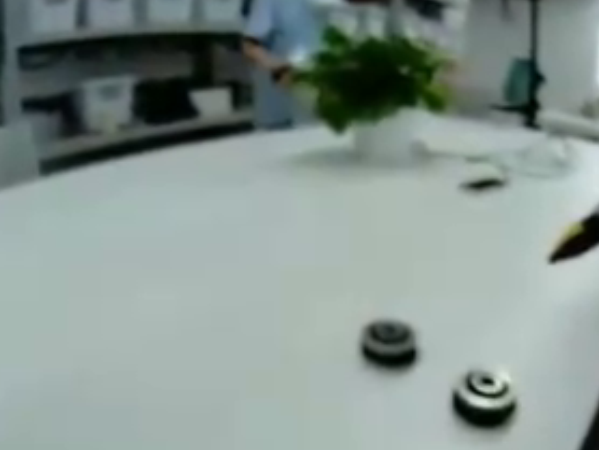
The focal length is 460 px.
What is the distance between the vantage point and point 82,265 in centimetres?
50.3

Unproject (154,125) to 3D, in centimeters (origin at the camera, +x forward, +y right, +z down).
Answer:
(235.1, -78.2, -54.4)

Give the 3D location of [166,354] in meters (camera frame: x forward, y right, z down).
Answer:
(0.336, -0.104, 0.098)

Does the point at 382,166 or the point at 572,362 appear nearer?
the point at 572,362

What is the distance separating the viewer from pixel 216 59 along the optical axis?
296.6cm

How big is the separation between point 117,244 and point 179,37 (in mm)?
2527

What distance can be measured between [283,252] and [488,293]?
231 millimetres

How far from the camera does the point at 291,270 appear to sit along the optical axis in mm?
477

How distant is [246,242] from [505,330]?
1.044 ft

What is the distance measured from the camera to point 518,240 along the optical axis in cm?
55.0

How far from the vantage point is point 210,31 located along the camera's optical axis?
2.375m

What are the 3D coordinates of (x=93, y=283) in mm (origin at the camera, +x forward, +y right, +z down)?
(457, -222, 58)

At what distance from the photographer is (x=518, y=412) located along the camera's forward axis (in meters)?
0.259

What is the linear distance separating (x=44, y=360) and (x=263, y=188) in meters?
0.533

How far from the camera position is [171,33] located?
234.2 cm

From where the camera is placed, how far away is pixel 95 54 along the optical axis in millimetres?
2461

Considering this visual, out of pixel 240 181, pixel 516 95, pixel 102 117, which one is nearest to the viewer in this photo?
pixel 240 181

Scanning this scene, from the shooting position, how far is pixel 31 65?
7.343 ft

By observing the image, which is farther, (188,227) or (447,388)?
(188,227)

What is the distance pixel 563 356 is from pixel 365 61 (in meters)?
0.767

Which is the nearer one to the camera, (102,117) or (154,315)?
(154,315)

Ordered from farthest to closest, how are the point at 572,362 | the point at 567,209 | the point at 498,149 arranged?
the point at 498,149
the point at 567,209
the point at 572,362

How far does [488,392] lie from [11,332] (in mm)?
403
